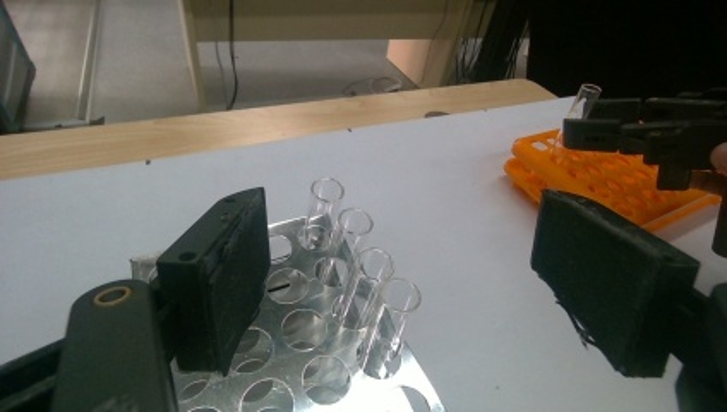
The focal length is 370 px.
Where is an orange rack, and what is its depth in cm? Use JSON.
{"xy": [609, 177], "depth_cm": 32.6}
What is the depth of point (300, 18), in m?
1.399
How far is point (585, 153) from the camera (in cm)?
34.9
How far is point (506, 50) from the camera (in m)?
1.418
